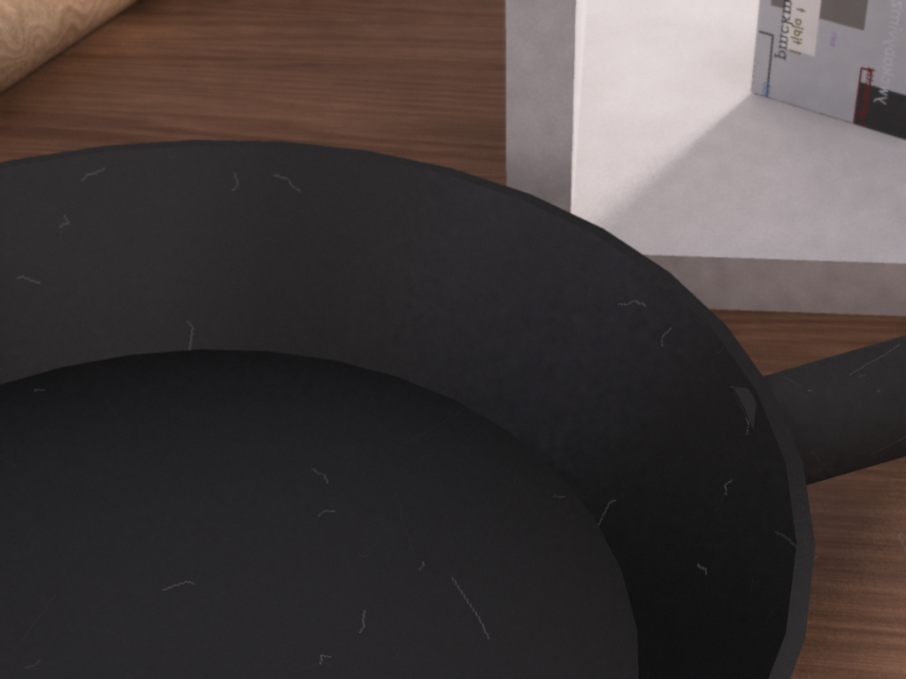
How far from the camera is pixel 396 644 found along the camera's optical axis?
0.307 m

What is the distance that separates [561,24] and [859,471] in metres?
0.117

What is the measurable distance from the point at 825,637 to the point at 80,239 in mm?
189

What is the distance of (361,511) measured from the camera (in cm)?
33.7

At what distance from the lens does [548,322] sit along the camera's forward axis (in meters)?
0.352

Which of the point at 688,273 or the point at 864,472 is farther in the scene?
the point at 688,273

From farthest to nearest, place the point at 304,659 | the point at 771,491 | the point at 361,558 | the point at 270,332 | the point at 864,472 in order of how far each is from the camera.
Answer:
1. the point at 270,332
2. the point at 864,472
3. the point at 361,558
4. the point at 304,659
5. the point at 771,491

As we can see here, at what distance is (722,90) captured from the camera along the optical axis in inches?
18.03

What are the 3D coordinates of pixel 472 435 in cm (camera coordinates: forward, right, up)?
(35.6, 0.4, -2.1)

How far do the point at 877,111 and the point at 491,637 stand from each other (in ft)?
0.659

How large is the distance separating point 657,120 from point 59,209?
164 mm

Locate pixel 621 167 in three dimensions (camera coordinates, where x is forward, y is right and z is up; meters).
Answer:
(0.425, 0.044, 0.045)

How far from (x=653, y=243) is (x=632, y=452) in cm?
8.2

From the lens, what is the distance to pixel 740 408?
0.303 m

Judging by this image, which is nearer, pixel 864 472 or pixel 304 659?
pixel 304 659

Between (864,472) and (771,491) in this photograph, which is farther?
(864,472)

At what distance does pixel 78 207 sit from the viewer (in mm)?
377

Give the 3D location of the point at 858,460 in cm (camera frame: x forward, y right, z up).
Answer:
(30.1, 7.5, -2.2)

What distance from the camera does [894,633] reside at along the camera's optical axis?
1.025 feet

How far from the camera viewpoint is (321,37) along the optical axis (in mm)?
525

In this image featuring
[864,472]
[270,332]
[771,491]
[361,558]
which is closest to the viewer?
[771,491]

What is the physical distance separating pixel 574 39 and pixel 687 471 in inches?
4.12

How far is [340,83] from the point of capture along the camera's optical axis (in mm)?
499
